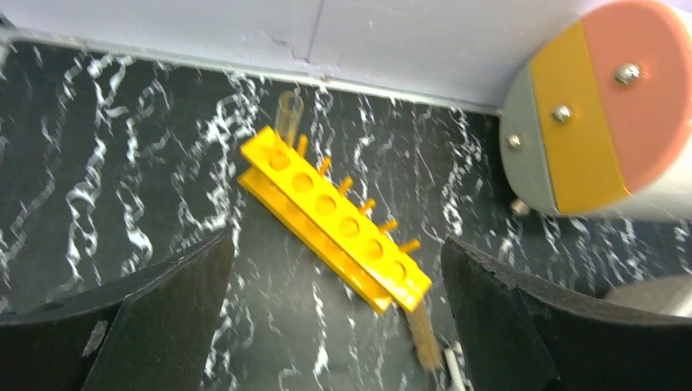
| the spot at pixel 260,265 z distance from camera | 16 inches |
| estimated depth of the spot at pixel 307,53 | 19 inches |
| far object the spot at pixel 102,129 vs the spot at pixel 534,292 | the spot at pixel 102,129 |
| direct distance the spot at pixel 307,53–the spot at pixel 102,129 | 11 inches |
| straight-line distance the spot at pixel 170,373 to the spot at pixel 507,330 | 4 inches |
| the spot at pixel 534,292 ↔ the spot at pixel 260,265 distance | 14 inches |
